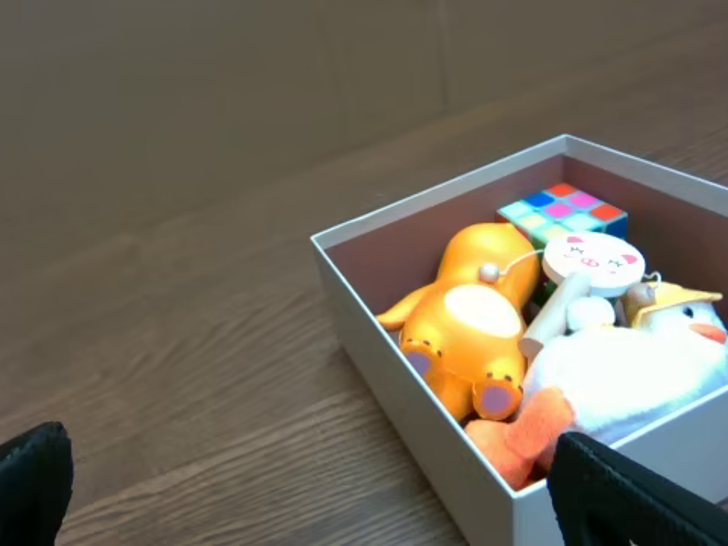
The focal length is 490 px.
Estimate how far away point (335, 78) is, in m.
0.560
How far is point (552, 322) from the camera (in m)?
0.240
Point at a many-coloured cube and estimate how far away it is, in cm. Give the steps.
Pixel: (560, 211)
Edge pixels: (509, 221), (614, 207)
Size in pixels = sqrt((614 - 509)^2 + (221 - 207)^2) = 106 px
Actual size: about 6.4 cm
Distance = focal length * actual size / size in pixels = 490 * 6.4 / 106 = 29.6 cm
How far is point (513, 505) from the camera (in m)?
0.151
